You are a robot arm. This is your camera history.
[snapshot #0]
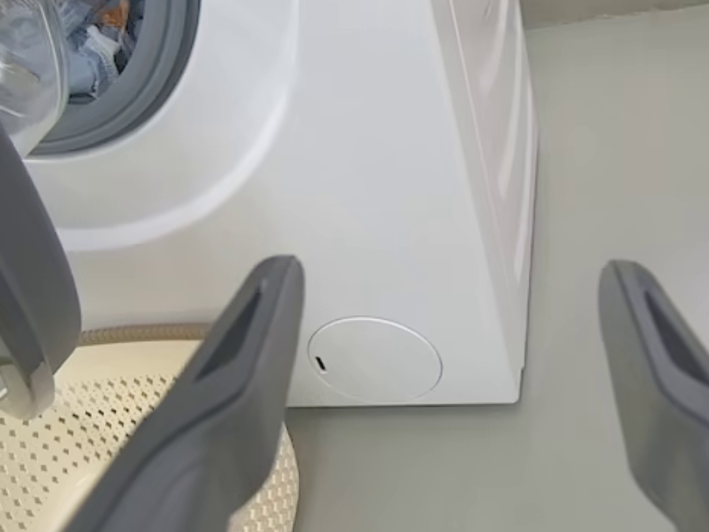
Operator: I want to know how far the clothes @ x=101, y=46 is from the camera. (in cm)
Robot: Approximately 51.5 cm
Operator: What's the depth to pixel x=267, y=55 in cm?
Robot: Approximately 42.8 cm
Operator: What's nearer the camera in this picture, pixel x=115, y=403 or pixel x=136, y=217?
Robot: Pixel x=136, y=217
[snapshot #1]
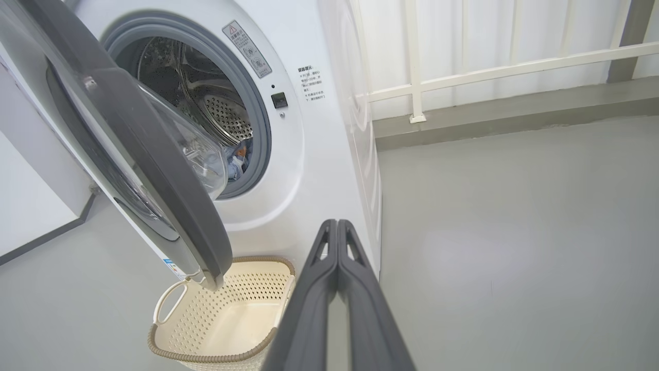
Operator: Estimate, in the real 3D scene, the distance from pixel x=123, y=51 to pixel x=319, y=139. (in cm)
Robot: Approximately 33.5 cm
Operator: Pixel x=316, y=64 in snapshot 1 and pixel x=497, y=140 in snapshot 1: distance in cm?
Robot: Approximately 93.5 cm
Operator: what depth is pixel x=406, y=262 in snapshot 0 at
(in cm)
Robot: Approximately 49.1 cm
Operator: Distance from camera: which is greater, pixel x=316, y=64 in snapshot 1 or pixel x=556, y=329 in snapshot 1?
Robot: Pixel x=556, y=329 in snapshot 1
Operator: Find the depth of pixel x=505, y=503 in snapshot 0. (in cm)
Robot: Approximately 53.6 cm
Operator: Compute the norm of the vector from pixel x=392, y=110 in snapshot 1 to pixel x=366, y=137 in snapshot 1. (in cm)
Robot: Approximately 68.1 cm
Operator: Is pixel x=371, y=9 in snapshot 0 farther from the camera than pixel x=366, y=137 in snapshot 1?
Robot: No
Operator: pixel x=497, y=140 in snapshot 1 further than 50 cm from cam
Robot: Yes
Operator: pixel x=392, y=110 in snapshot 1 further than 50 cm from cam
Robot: Yes
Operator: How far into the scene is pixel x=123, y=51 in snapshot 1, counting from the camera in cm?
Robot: Approximately 37.0 cm
